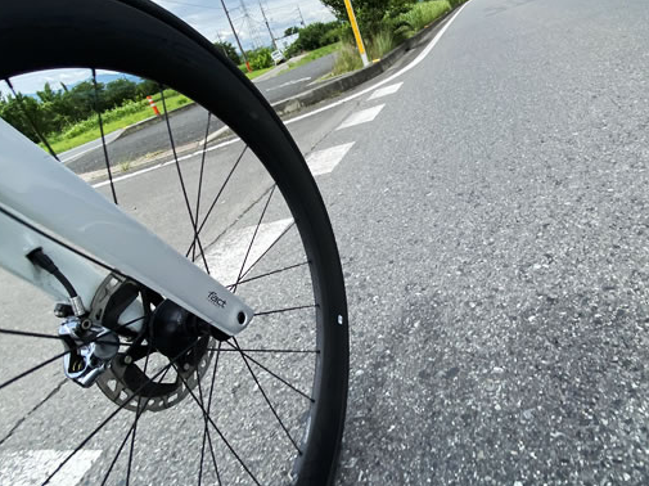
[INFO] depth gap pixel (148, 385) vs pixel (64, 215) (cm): 7.9
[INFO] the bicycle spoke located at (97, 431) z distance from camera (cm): 58.1
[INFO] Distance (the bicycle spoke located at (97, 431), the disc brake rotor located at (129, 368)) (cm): 8.7
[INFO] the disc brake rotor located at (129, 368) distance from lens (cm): 56.4
